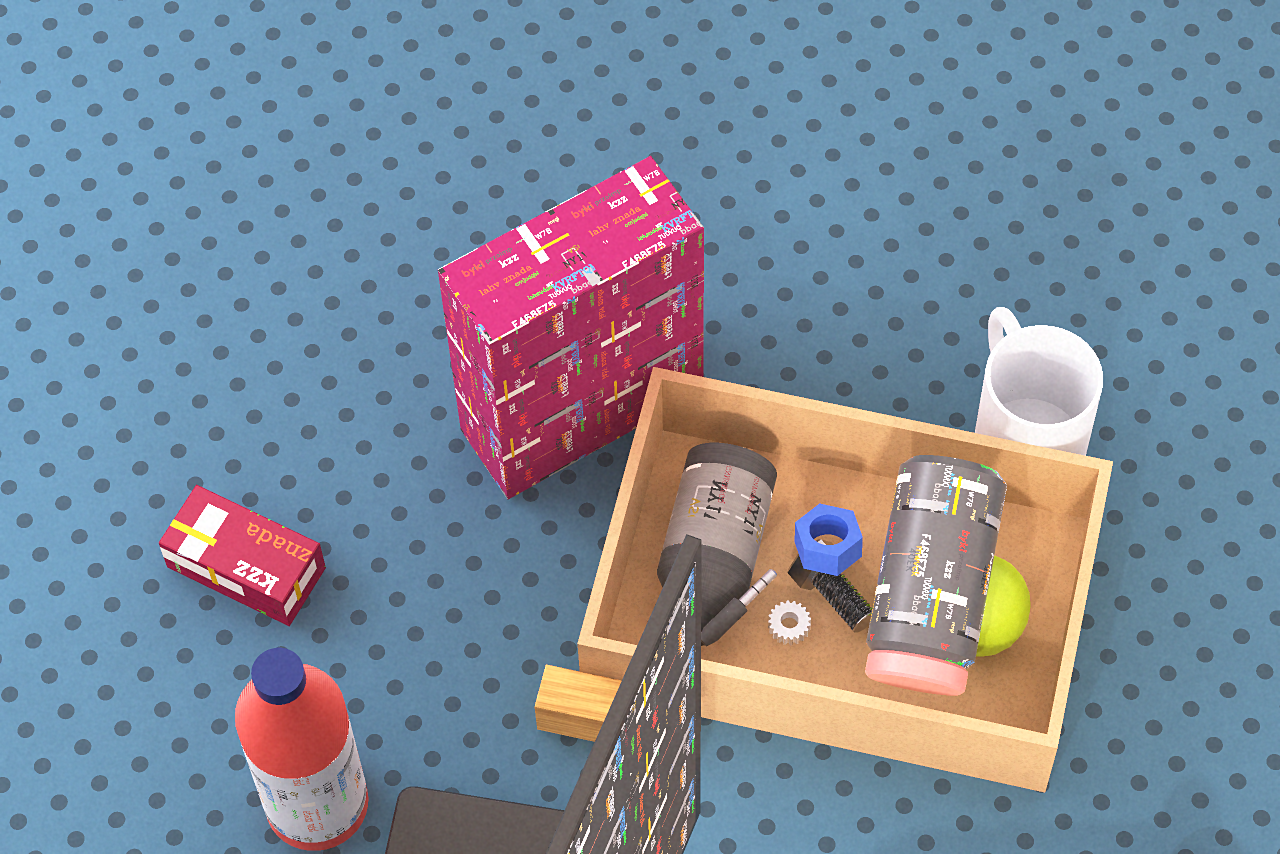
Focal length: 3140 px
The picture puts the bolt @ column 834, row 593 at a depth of 2.00m.
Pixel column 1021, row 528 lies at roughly 2.05m from the camera.
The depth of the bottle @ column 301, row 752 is 1.82m.
